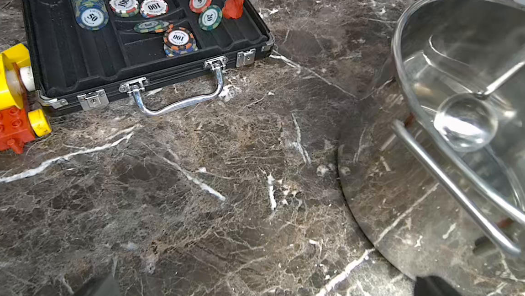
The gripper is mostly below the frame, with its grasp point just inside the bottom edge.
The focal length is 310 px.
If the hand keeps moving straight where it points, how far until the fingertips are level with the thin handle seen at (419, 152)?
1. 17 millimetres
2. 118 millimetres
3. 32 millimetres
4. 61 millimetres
2.
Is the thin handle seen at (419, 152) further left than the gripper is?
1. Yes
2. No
2.
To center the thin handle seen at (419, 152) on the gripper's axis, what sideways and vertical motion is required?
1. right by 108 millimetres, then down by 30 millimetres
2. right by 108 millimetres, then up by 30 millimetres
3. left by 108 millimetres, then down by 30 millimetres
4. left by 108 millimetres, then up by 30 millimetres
1.
